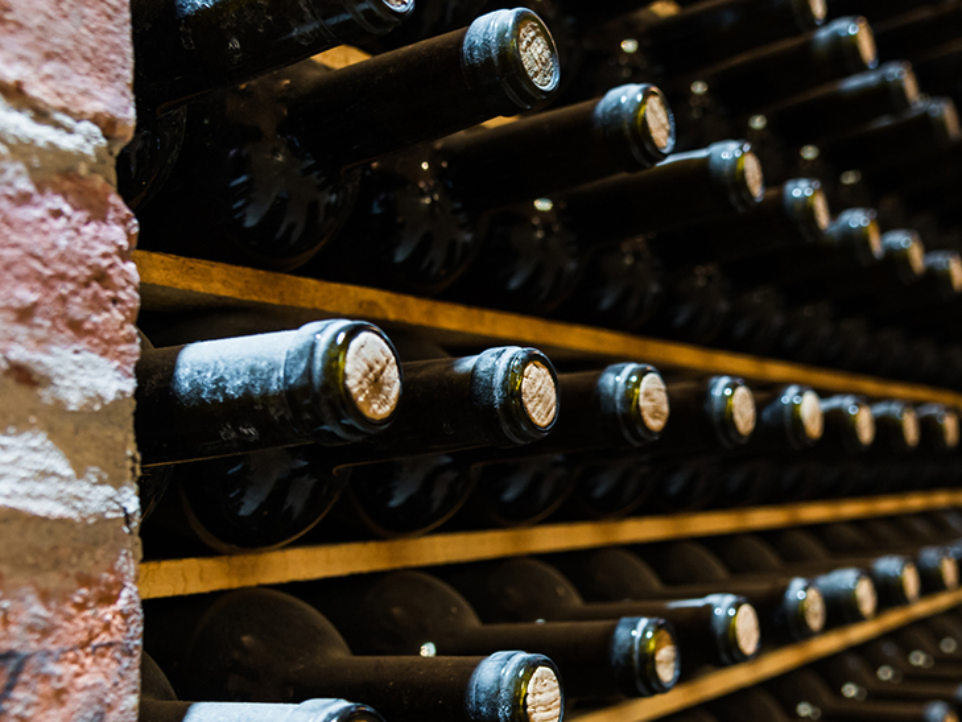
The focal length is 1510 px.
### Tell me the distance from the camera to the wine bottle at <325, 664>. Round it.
Estimated at 50 centimetres.

